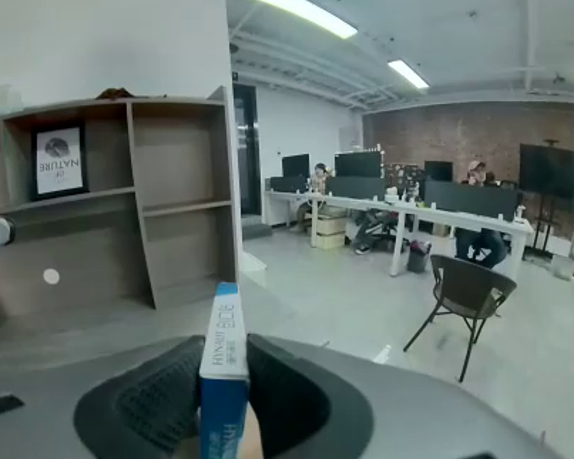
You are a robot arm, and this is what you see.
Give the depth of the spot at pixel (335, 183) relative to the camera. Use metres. roughly 2.744 m
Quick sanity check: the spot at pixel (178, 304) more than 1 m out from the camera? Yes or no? no
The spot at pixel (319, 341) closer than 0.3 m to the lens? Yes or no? no
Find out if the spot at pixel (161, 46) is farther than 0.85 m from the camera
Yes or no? no
